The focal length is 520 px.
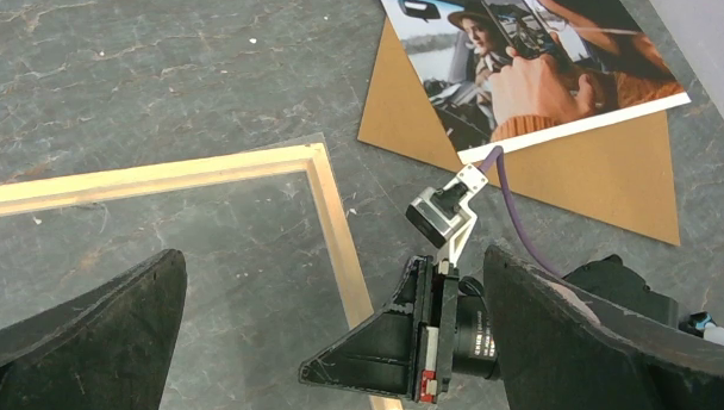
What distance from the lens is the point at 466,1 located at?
2.245 feet

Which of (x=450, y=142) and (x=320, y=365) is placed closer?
(x=320, y=365)

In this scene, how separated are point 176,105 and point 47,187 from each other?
0.143 m

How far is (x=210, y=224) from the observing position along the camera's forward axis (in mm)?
472

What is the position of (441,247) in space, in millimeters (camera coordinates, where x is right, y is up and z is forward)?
(60, -32, 397)

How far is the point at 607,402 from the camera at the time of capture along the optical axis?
8.3 cm

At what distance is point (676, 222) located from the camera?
2.094ft

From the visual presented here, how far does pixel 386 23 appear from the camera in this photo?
631mm

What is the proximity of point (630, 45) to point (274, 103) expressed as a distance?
53.2cm

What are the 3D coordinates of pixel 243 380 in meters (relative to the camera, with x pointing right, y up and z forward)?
(-0.100, -0.147, 0.430)

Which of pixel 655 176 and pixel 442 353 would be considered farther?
pixel 655 176

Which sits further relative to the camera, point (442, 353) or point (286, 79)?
point (286, 79)

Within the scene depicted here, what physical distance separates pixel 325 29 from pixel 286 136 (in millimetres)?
157

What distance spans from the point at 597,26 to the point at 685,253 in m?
0.336

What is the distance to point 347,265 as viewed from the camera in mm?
495

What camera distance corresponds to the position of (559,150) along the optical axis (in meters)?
0.627

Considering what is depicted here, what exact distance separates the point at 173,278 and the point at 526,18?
689mm

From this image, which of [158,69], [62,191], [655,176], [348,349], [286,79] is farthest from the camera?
[655,176]

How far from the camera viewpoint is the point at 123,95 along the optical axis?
0.496 meters

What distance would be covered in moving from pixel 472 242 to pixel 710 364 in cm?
48.1

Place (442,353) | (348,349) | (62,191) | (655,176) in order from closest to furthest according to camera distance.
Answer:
(442,353)
(348,349)
(62,191)
(655,176)

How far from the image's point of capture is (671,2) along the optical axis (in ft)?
2.678

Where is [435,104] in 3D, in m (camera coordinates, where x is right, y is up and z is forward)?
(0.084, 0.117, 0.600)
